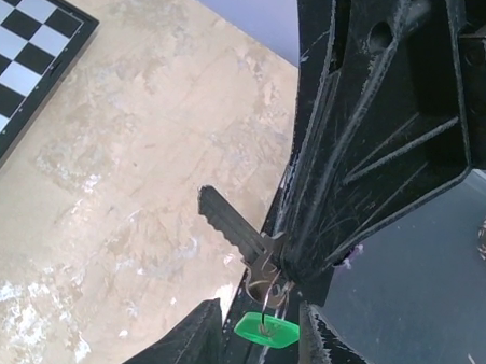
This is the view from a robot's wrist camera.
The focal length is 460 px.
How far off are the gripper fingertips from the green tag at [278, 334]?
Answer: 12 mm
